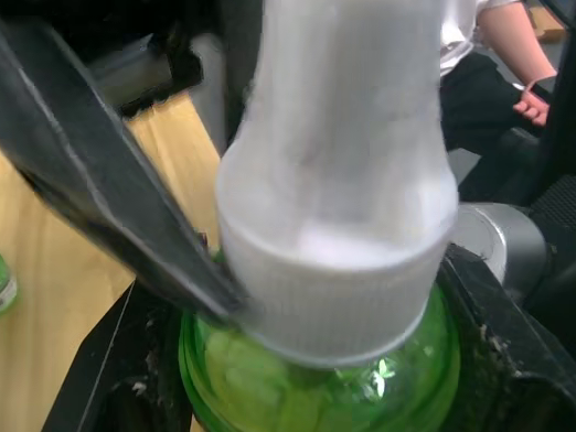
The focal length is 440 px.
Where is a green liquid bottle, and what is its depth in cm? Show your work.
Position in the image: (231, 388)
Edges: (194, 406), (458, 375)
Size in the image = sqrt((458 - 194)^2 + (406 - 375)^2) = 266 px
True size ≈ 3.9 cm
Depth = focal length * true size / size in the image = 440 * 3.9 / 266 = 6.5 cm
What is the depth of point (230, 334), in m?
0.062
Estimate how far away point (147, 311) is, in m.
0.068
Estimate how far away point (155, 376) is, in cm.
6.0
